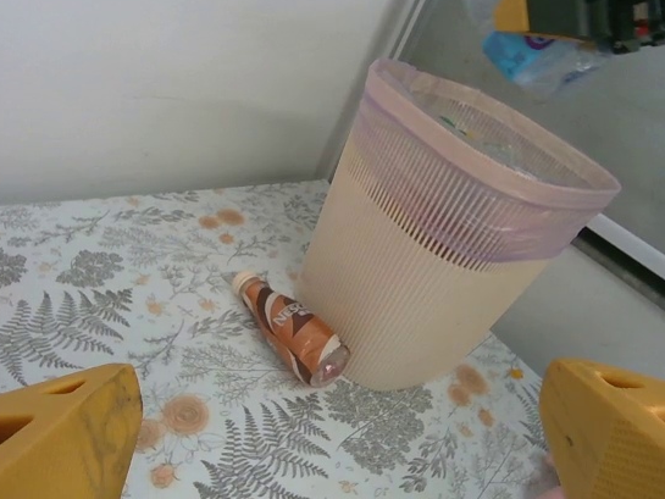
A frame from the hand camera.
What distance along the pointing axis separates the jaws from the bin at column 433, row 281?
0.309 m.

How much more must the gripper move forward for its fingers to be level with the brown bottle at column 288, row 327?
Still 0.328 m.

Measure the sideways offset of the brown bottle at column 288, row 327 from the jaws.
Approximately 0.049 m left.

Should you shift left or right to be lined up with the bin at column 433, row 281?
Confirmed: right.

